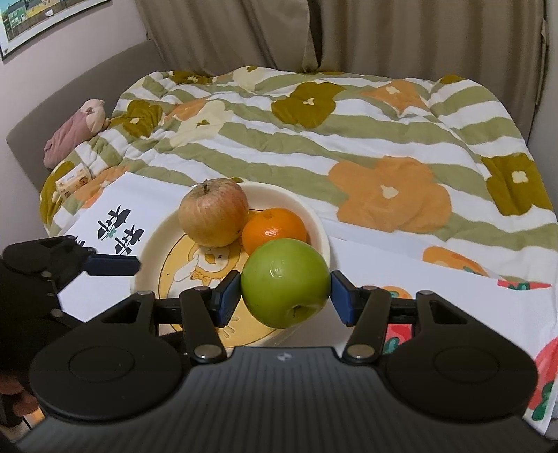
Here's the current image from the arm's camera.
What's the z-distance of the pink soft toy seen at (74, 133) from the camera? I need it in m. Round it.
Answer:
about 0.85 m
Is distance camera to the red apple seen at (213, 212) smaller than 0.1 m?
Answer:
no
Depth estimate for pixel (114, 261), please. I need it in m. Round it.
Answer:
about 0.18 m
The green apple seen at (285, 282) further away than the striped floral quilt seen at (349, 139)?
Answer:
no
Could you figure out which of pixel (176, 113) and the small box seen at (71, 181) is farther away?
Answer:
pixel (176, 113)
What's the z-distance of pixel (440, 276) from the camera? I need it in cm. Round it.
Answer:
about 21 cm
